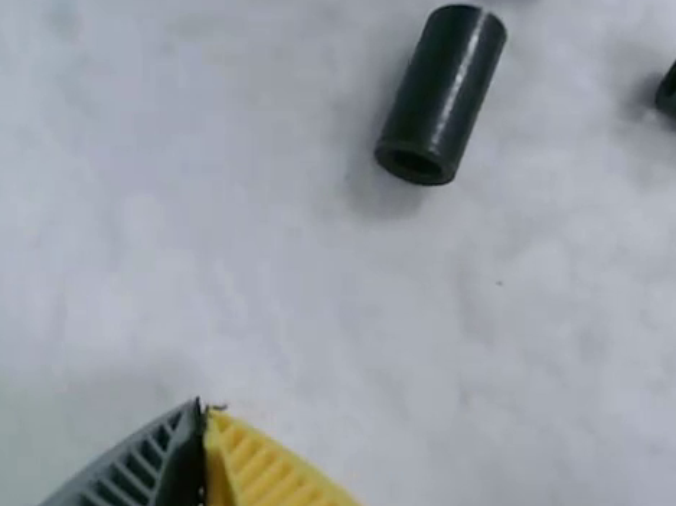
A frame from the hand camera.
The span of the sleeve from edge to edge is 1.7 cm.
